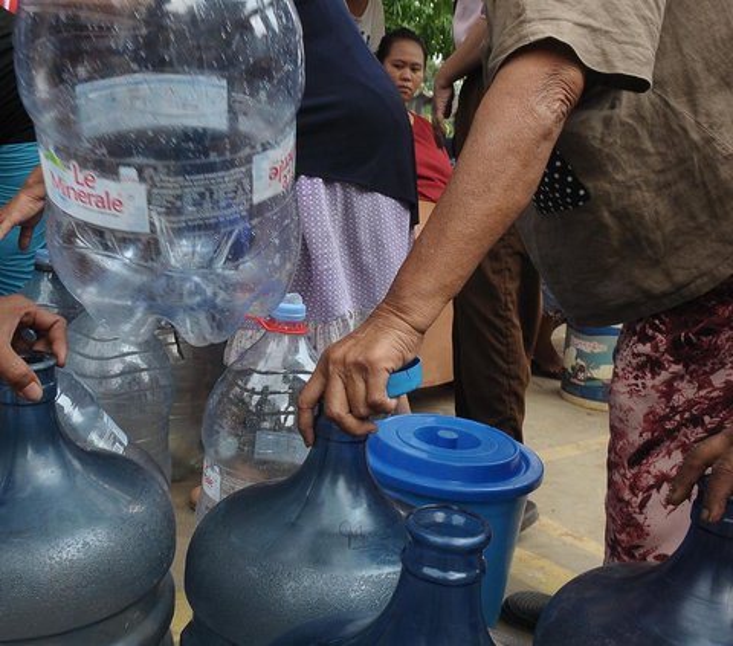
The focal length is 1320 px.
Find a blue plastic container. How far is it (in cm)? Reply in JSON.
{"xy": [460, 480], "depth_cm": 191.2}
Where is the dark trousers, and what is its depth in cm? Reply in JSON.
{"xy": [494, 319], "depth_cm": 261.5}
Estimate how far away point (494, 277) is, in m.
2.620
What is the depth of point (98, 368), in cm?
238.7
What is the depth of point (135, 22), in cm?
169.2
